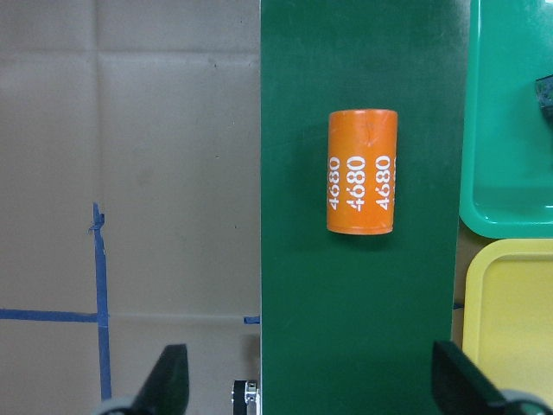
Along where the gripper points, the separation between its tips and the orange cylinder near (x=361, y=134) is twelve centimetres.
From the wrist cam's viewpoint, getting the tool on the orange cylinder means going up.
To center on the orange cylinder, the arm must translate right.
